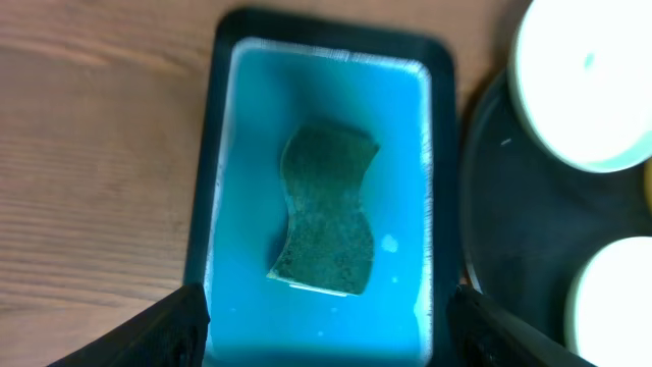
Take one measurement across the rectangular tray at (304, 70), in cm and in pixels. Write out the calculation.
Real size ~ 20.4 cm
Edges: (197, 187), (455, 187)
Apparent size = 455 - 197 = 258 px
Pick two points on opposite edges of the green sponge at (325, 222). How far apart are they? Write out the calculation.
Real size ~ 11.6 cm
Edges: (317, 288), (337, 128)
Apparent size = sqrt((337 - 317)**2 + (288 - 128)**2) = 161 px
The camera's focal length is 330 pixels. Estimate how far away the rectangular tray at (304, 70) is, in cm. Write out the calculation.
Depth = focal length * real size / apparent size = 330 * 20.4 / 258 = 26.1 cm
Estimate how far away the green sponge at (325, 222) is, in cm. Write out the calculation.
Depth = focal length * real size / apparent size = 330 * 11.6 / 161 = 23.8 cm
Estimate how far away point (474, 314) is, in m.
0.082
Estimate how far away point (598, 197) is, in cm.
31.3
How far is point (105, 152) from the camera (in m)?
0.244
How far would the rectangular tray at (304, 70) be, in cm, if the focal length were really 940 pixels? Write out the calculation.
Depth = focal length * real size / apparent size = 940 * 20.4 / 258 = 74.3 cm
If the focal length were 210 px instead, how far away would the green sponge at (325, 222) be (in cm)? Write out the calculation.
Depth = focal length * real size / apparent size = 210 * 11.6 / 161 = 15.1 cm
